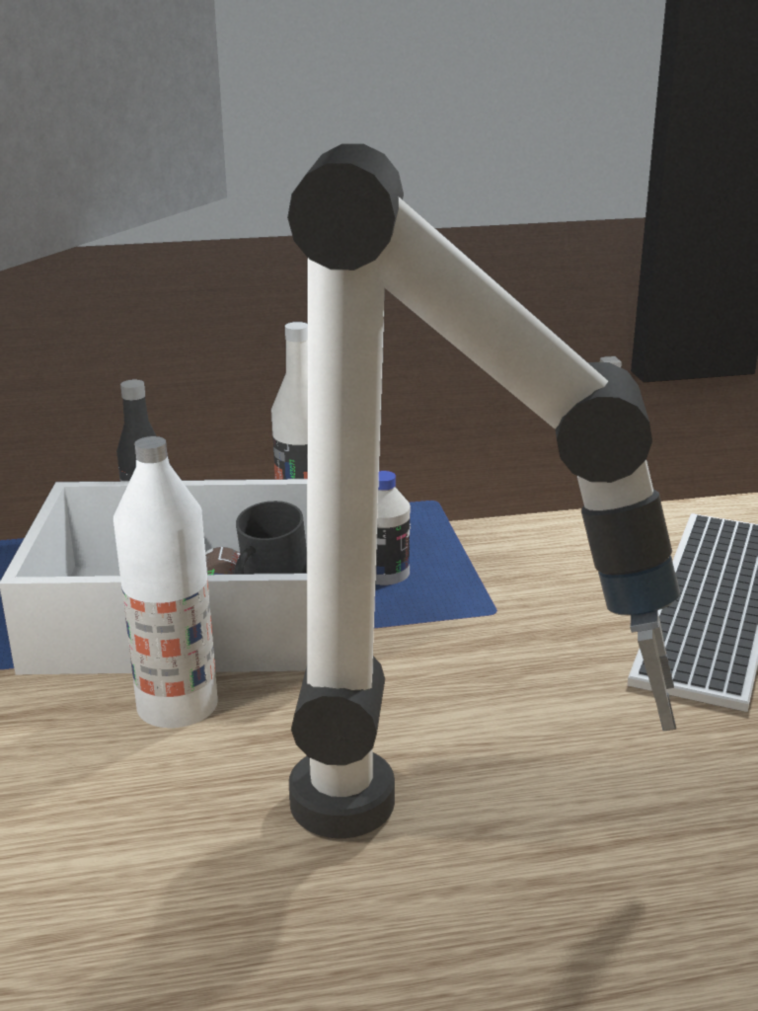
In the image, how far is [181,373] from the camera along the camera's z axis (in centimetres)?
398.6

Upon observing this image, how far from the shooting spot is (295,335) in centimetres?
148.3

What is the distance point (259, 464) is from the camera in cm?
330.1

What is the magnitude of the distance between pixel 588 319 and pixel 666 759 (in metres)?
3.51

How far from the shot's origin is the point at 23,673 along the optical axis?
1319mm

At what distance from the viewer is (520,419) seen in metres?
3.59

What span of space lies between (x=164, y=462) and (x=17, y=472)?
89.91 inches

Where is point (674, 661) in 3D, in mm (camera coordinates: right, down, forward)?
(333, 176, 1302)

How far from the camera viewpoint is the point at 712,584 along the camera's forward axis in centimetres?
145.4

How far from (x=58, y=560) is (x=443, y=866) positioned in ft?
2.20

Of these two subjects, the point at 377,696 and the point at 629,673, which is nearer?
the point at 377,696

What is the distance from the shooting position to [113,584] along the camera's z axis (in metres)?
1.27

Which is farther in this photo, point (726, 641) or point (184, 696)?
point (726, 641)

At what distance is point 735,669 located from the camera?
4.224 ft

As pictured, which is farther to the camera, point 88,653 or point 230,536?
point 230,536

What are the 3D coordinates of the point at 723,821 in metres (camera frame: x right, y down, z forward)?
(0.326, 0.299, 1.093)

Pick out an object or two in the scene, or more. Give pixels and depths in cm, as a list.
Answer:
- mug (275,549): 134.4 cm
- bottle (392,532): 146.2 cm

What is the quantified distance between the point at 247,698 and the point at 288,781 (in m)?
0.19
